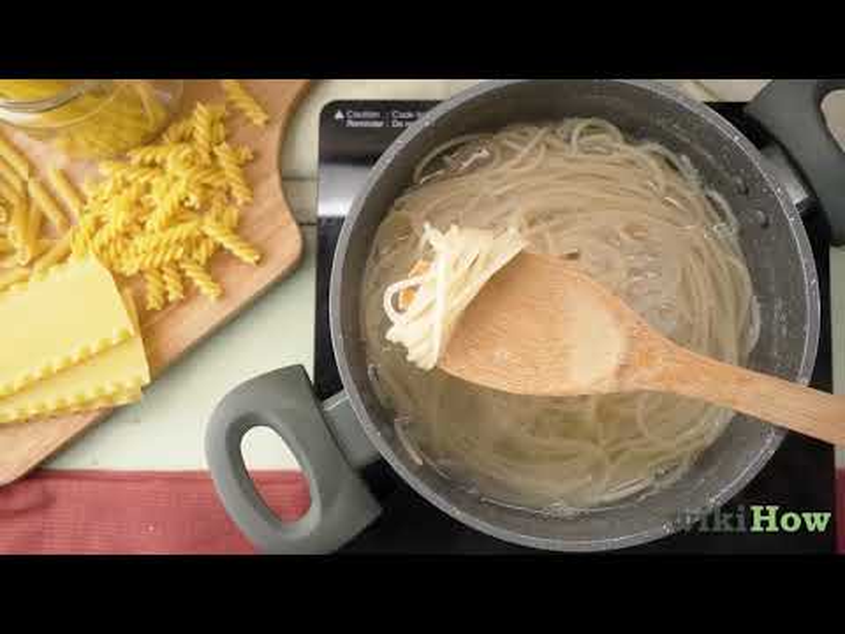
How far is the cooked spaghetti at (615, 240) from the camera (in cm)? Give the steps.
Opposite edges: (362, 314), (758, 314)
Actual span ~ 21.8 cm
Span in pixels = 758 - 362 = 396 px
Focal length ~ 670 px
Depth = focal length * actual span / span in pixels = 670 * 21.8 / 396 = 36.9 cm
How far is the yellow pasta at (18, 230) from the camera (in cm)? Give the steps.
Opposite edges: (17, 203), (18, 264)
Actual span ~ 3.6 cm
Span in pixels = sqrt((18 - 17)**2 + (264 - 203)**2) = 61 px
Depth = focal length * actual span / span in pixels = 670 * 3.6 / 61 = 39.5 cm
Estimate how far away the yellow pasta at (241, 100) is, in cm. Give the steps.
Opposite edges: (224, 79), (263, 125)
Actual span ~ 3.6 cm
Span in pixels = sqrt((263 - 224)**2 + (125 - 79)**2) = 60 px
Depth = focal length * actual span / span in pixels = 670 * 3.6 / 60 = 40.2 cm
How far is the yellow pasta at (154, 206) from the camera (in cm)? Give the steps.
Opposite edges: (211, 103), (211, 298)
Actual span ~ 11.4 cm
Span in pixels = 298 - 103 = 195 px
Depth = focal length * actual span / span in pixels = 670 * 11.4 / 195 = 39.2 cm
